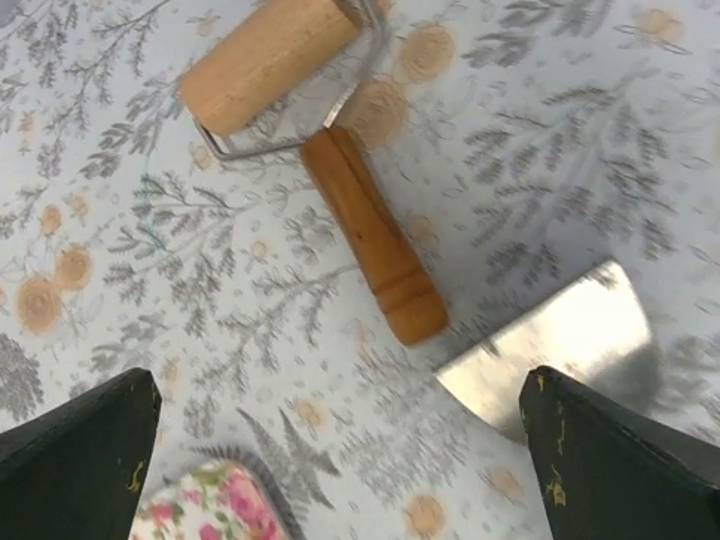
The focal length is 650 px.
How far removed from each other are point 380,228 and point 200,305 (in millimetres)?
130

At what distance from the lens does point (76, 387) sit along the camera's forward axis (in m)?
0.414

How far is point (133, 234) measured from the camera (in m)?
0.398

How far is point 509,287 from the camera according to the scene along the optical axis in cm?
31.2

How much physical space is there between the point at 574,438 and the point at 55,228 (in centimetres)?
39.4

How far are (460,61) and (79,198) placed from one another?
25.5cm

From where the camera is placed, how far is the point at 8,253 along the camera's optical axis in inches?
17.29

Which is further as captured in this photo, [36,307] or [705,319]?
[36,307]

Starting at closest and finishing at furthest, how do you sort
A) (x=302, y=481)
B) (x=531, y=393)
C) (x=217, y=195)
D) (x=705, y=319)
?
1. (x=531, y=393)
2. (x=705, y=319)
3. (x=302, y=481)
4. (x=217, y=195)

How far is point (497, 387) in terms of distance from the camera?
28.7 centimetres

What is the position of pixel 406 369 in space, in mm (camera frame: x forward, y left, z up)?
(330, -24, -52)

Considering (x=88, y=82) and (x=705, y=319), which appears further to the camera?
(x=88, y=82)

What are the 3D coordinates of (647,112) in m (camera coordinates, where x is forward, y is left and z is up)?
(0.292, -0.128, 0.070)

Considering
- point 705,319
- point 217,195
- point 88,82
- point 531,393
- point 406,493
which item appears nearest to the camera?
point 531,393

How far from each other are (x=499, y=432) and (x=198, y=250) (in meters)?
0.199

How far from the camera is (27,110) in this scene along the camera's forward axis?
43.4 cm

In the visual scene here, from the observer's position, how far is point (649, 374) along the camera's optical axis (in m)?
0.277

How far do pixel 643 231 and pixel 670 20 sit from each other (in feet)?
0.304

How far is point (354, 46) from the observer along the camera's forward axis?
1.129 feet

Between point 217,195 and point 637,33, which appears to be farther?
point 217,195

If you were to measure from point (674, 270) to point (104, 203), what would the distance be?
32.7 cm

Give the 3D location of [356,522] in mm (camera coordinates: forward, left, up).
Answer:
(338, 2, -136)

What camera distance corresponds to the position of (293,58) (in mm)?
325
